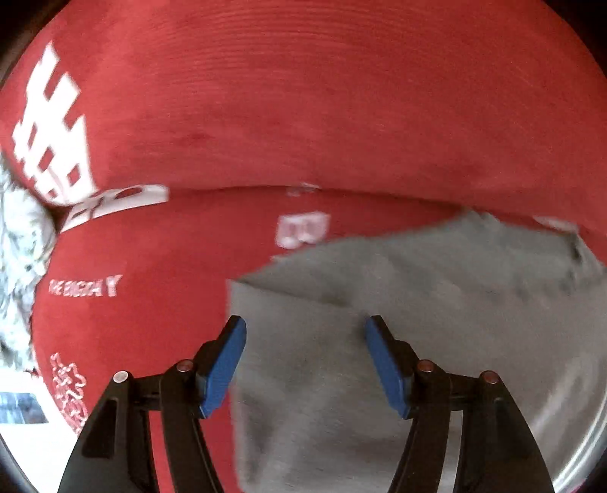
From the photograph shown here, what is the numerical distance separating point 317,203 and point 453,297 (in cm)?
11.9

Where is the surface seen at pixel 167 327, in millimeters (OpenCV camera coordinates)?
(-112, 57, 167)

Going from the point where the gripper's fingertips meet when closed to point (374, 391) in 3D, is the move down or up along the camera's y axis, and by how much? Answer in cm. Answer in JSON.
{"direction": "down", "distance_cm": 4.4}

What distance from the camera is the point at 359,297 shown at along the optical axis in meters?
0.143

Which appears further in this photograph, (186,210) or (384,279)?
(186,210)

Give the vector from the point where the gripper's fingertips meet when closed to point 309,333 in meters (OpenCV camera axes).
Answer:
(0.005, 0.010, 0.008)

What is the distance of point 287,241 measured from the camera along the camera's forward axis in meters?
0.168

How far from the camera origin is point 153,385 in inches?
2.60

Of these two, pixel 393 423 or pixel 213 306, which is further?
pixel 213 306

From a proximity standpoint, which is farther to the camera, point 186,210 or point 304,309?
point 186,210

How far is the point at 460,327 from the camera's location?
127 mm

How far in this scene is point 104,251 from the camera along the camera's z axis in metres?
0.222

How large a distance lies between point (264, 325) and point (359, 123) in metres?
0.127

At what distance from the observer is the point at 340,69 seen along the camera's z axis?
5.6 centimetres

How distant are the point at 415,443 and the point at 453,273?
12.9cm

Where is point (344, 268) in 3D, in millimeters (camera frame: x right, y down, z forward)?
(28, 6, 151)

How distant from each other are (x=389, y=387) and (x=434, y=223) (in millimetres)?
119

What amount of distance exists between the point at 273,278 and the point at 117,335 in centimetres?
18.4

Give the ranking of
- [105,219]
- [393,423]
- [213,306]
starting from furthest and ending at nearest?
1. [105,219]
2. [213,306]
3. [393,423]

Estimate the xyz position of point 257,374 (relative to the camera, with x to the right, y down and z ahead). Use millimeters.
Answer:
(-28, 74, 136)

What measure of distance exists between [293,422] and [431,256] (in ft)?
0.466

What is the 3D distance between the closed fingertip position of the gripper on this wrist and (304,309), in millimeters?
14

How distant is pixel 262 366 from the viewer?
138mm

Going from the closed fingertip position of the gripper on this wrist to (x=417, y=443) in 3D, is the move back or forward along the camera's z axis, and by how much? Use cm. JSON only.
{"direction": "back", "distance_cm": 9.0}

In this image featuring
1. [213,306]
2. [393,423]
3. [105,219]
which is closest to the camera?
[393,423]

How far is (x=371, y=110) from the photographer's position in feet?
0.247

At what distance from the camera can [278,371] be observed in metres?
0.135
